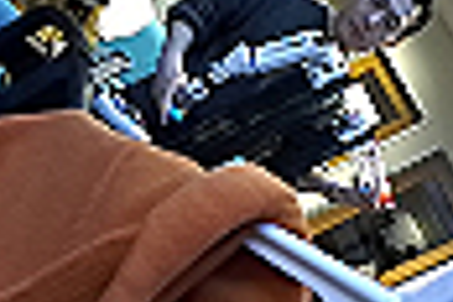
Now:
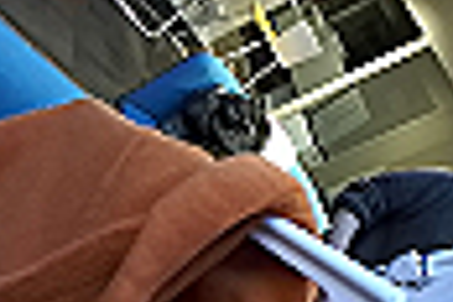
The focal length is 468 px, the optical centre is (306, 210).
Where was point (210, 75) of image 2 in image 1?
out of view
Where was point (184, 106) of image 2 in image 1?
out of view
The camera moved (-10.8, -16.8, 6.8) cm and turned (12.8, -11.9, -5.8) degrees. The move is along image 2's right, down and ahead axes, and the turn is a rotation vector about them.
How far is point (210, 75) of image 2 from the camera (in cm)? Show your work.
Match in image 1: out of view, so can't triangulate
Depth by eye ~ 162.8 cm
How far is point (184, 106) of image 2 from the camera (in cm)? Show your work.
Match in image 1: out of view, so can't triangulate
Depth by eye ~ 159.9 cm
